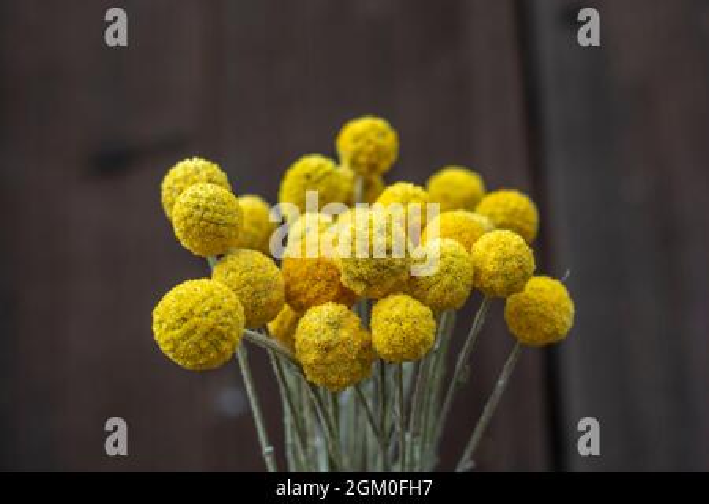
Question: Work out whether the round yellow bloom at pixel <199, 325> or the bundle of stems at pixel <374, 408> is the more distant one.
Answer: The bundle of stems.

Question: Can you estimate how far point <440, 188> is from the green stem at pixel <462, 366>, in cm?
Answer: Approx. 7 cm.

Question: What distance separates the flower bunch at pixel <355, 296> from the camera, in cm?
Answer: Approx. 38 cm.

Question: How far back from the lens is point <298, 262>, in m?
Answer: Approx. 0.38 m.

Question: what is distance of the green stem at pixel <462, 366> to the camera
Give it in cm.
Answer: Approx. 40 cm.

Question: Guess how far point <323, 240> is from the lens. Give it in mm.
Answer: Approx. 378 mm.

